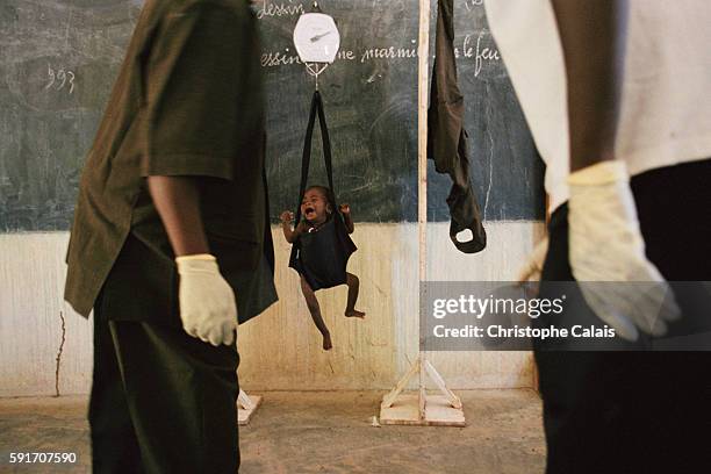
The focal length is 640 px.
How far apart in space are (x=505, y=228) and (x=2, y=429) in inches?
85.0

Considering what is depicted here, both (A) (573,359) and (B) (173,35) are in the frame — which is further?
(B) (173,35)

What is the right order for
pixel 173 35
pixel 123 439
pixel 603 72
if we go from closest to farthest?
pixel 603 72
pixel 173 35
pixel 123 439

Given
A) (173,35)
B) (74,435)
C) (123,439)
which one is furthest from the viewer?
(74,435)

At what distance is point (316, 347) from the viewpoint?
280 centimetres

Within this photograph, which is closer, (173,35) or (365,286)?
(173,35)

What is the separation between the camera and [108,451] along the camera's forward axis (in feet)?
3.91

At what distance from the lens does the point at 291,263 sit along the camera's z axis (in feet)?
8.23

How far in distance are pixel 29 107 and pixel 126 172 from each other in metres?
1.92

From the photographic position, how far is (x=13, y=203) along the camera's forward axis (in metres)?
2.67

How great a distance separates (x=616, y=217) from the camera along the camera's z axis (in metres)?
0.66

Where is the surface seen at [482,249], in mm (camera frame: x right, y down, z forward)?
(492, 47, 2473)

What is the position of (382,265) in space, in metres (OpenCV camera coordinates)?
(0.12, 0.12, 2.75)

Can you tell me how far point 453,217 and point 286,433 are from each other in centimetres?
102

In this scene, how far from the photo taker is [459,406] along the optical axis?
253cm

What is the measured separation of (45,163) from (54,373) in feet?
2.95

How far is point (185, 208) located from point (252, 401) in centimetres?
183

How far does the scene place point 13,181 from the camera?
2.66m

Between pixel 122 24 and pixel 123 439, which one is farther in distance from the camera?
pixel 122 24

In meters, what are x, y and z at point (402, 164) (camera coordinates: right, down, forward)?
(0.20, -0.31, 2.70)

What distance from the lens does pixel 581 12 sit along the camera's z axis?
636 mm

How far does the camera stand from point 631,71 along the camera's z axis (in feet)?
2.17

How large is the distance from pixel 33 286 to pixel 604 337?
102 inches
